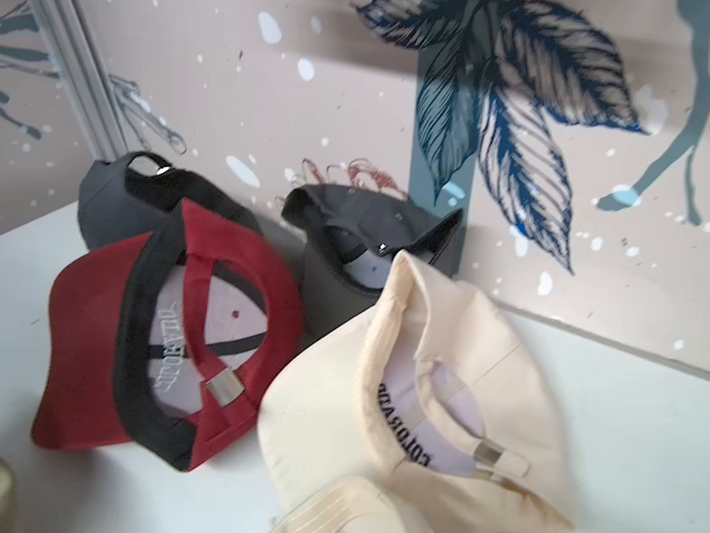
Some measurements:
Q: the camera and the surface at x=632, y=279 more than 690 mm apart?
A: nope
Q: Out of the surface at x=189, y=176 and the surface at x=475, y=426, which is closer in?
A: the surface at x=475, y=426
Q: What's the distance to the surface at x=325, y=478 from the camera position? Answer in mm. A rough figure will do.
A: 311 mm
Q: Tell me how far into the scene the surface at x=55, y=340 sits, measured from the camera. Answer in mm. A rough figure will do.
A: 435 mm
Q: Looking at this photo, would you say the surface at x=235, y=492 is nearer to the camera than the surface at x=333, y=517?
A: nope
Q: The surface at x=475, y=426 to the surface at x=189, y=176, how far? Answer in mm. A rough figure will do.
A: 450 mm
